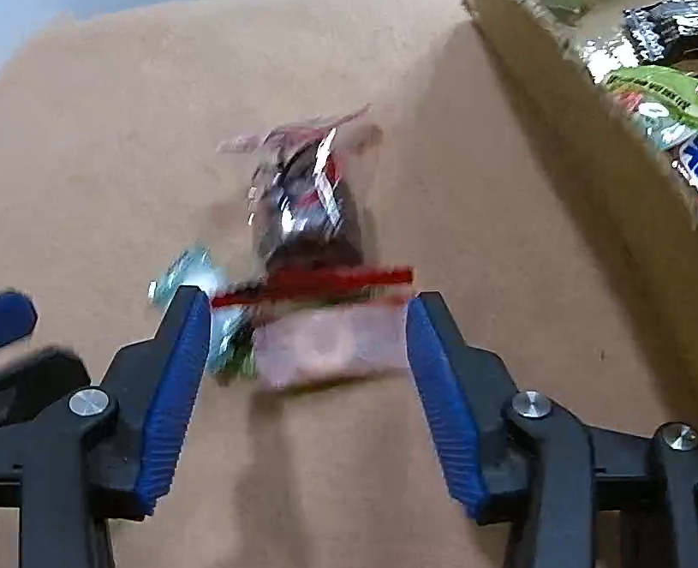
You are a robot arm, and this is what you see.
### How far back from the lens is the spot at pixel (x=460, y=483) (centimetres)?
It's about 8 centimetres away.

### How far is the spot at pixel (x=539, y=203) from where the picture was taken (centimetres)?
15 centimetres from the camera.

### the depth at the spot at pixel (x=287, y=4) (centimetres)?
The depth is 23 centimetres.

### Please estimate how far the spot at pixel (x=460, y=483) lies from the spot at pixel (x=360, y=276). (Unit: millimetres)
My estimate is 70 millimetres.

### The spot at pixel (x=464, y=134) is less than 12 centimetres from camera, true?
no

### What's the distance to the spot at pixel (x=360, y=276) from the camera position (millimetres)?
About 139 millimetres.

